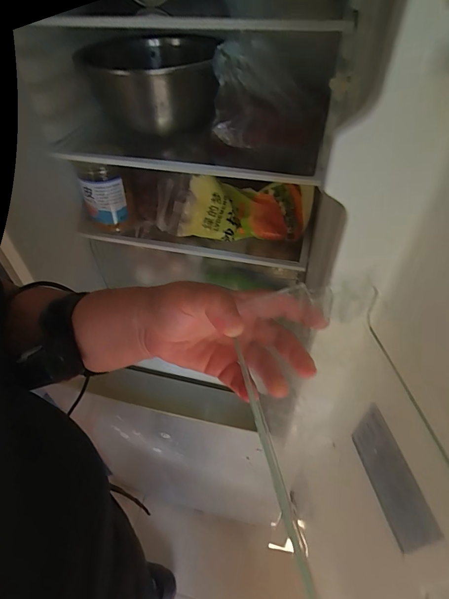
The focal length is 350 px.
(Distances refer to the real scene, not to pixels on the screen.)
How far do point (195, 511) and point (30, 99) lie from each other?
1.165 metres

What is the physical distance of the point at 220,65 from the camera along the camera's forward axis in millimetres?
451

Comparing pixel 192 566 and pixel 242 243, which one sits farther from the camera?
pixel 192 566

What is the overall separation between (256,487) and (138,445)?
275 millimetres

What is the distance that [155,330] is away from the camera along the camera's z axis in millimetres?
265

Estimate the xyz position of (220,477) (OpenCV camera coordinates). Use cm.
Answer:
(-0.9, 40.1, 78.4)

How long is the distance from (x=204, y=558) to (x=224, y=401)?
30.47 inches

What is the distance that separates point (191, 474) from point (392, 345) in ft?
2.202

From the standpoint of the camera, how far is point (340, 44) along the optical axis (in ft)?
1.209

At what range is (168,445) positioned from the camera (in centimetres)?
71.8

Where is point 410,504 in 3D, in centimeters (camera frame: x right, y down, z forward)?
(14.6, 16.1, 27.4)

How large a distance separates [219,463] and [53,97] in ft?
2.330

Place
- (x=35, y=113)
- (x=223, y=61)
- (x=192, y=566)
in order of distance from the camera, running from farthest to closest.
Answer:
1. (x=192, y=566)
2. (x=35, y=113)
3. (x=223, y=61)

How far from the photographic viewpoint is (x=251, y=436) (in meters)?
0.588

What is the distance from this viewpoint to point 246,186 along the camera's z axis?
59.9 centimetres

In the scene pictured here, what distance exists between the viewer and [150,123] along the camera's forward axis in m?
0.529

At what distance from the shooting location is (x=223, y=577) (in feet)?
3.445

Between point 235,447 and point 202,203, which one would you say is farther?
point 235,447

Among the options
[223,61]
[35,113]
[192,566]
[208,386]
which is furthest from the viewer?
[192,566]

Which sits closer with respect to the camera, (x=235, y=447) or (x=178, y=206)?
(x=178, y=206)

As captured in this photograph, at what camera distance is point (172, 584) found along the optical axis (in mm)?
1026

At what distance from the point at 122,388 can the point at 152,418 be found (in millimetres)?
79

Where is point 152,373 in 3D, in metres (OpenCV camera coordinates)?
(-0.135, 0.140, 0.655)
